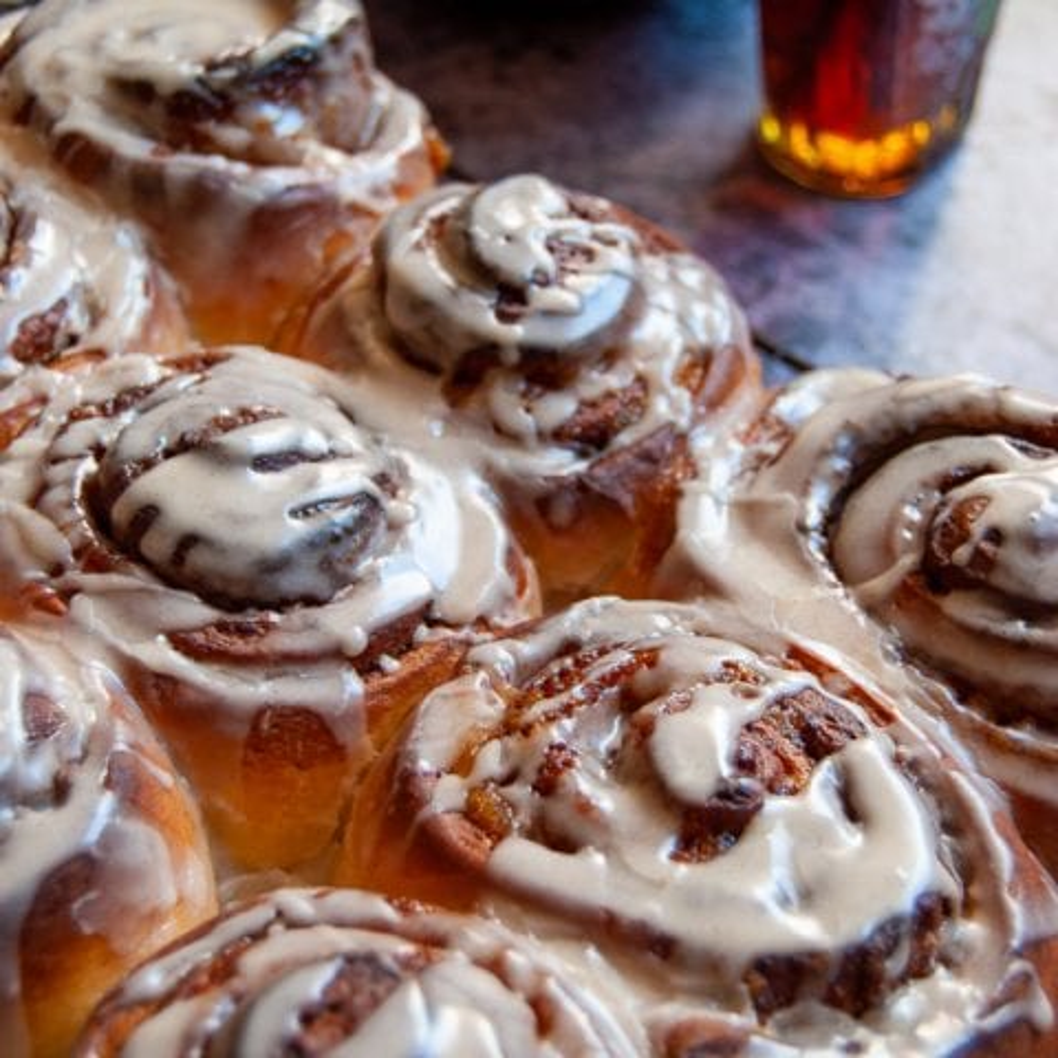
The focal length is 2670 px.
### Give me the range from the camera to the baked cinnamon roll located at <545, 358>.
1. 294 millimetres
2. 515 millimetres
2

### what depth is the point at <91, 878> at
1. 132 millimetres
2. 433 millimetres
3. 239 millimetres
2

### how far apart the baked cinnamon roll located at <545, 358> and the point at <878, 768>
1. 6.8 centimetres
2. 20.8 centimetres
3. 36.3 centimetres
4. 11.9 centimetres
4

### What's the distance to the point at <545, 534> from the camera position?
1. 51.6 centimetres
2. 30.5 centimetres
1

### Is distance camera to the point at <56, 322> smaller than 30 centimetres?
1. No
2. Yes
1

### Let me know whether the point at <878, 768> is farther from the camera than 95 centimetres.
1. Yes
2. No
2

